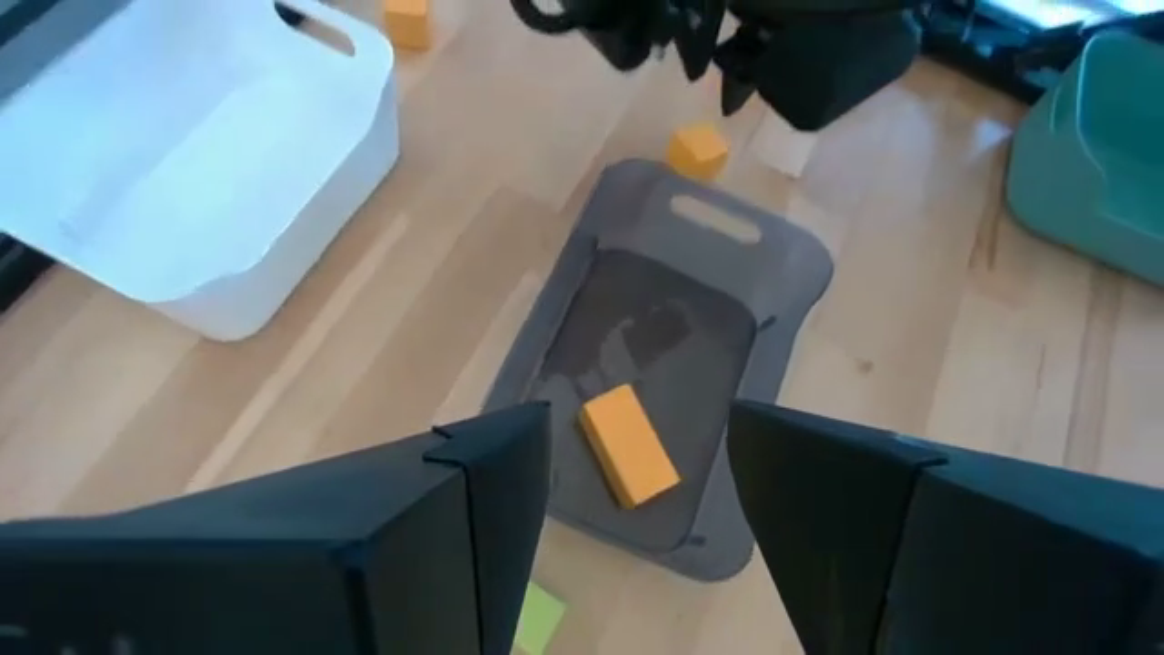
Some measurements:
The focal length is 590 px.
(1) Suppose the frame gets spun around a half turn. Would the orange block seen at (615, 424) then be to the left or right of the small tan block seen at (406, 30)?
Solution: left
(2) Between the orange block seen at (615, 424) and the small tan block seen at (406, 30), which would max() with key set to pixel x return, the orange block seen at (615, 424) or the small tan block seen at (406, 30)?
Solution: the orange block
